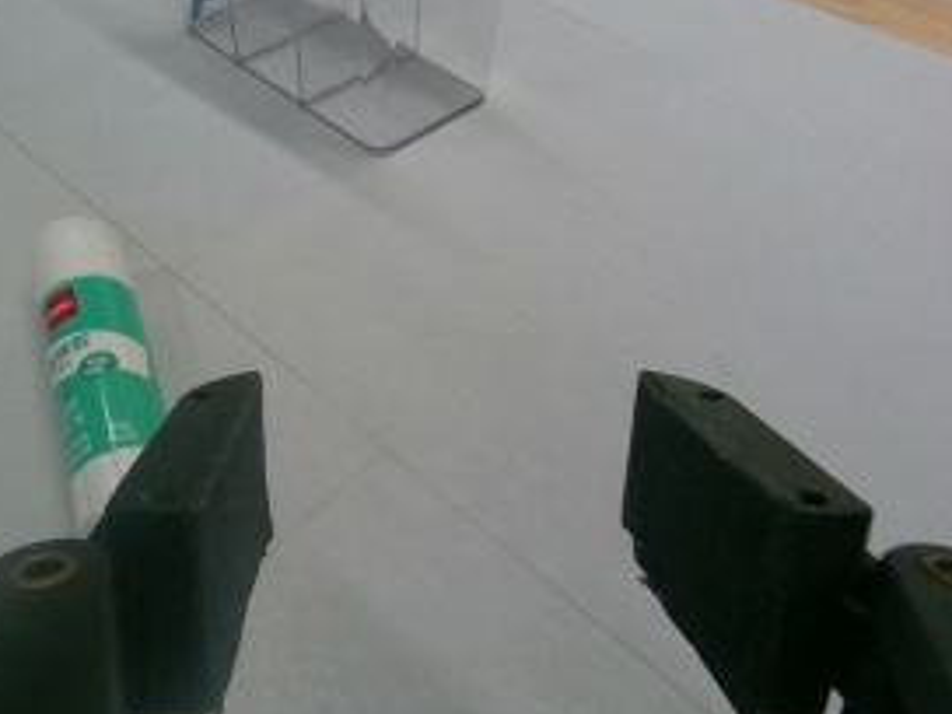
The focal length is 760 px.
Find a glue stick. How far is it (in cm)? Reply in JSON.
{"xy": [106, 393], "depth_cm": 17.4}
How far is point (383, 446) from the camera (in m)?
0.195
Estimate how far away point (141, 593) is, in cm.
7.2
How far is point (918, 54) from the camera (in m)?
0.312
